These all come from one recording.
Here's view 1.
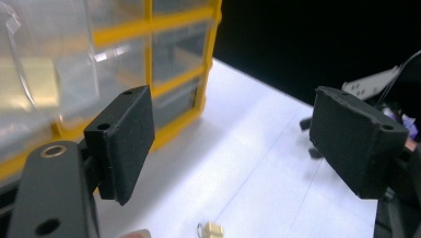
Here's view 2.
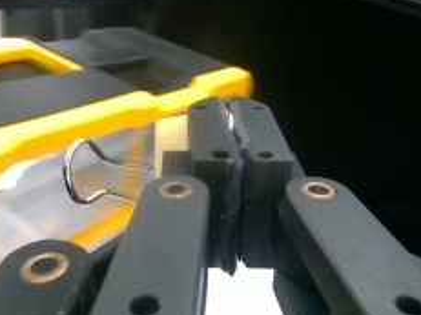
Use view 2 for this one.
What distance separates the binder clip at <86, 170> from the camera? About 25.0 cm from the camera.
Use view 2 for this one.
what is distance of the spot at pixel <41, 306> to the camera 5.3 cm, roughly.
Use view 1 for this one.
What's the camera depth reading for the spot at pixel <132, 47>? Looks like 26.5 cm.
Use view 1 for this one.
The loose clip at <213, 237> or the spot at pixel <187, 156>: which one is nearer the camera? It looks like the loose clip at <213, 237> is nearer.
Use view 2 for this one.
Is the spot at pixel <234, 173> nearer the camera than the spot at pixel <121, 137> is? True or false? True.
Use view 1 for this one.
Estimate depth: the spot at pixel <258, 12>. Roughly 131.6 cm from the viewpoint.
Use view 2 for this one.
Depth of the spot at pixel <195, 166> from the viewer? 9.0 cm, roughly.
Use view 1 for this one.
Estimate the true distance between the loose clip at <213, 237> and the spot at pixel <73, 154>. Around 26.0 cm.
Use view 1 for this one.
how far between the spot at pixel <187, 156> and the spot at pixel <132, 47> roughly 20.3 cm
